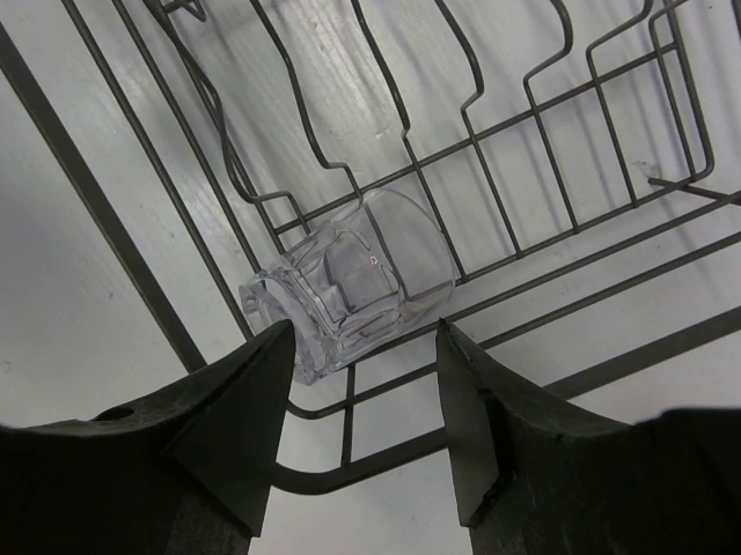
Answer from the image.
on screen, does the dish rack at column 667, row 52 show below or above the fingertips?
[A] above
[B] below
[A]
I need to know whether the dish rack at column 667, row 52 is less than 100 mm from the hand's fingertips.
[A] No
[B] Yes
[A]
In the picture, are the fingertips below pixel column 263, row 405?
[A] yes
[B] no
[B]
